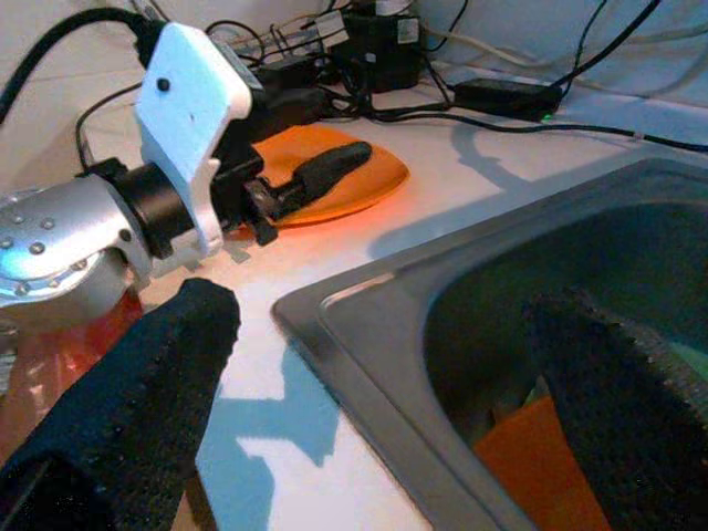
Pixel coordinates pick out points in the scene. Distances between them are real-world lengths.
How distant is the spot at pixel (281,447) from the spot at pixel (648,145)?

0.467 m

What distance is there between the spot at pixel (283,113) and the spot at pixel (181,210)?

0.069 m

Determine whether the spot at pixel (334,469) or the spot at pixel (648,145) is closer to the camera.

The spot at pixel (334,469)

